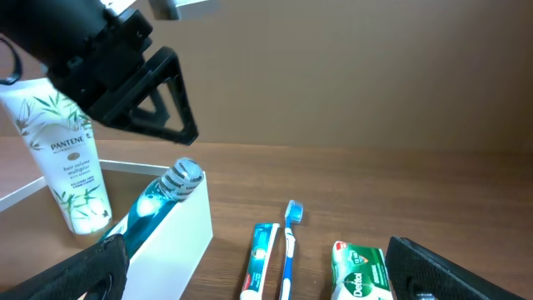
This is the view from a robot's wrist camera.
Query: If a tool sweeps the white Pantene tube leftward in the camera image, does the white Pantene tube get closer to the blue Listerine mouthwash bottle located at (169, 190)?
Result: no
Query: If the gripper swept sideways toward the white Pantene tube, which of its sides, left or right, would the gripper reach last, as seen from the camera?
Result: left
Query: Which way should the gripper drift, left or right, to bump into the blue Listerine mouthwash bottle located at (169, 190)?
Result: left
